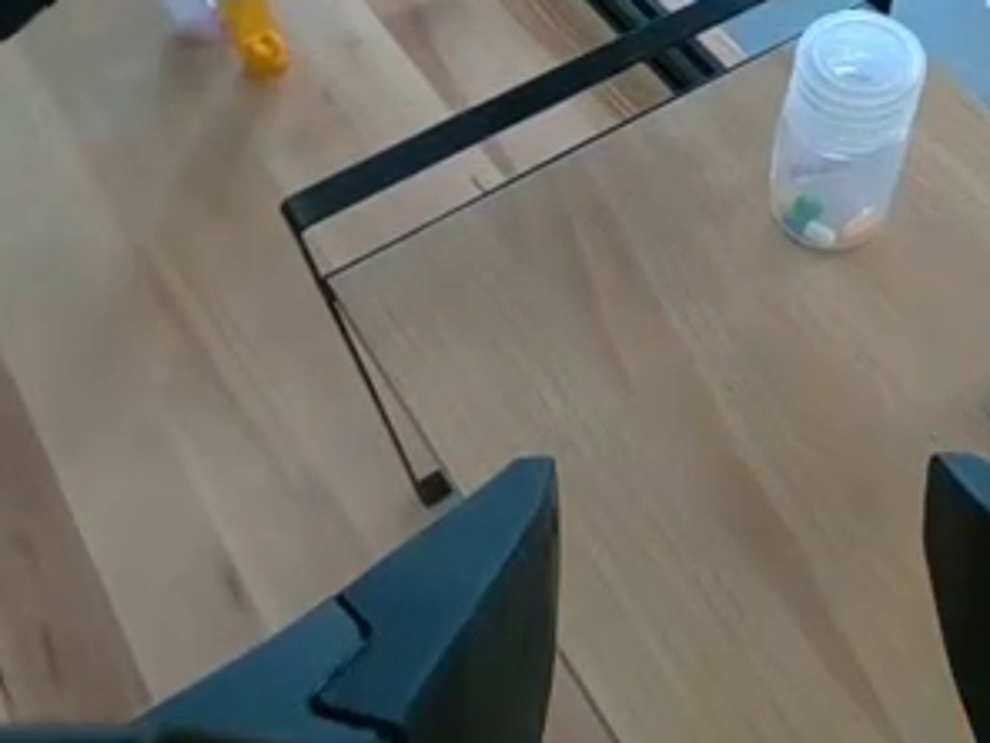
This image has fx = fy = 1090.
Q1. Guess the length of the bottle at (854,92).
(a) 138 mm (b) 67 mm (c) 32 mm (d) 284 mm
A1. (b) 67 mm

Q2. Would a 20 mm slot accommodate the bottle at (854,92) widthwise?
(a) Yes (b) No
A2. (b) No

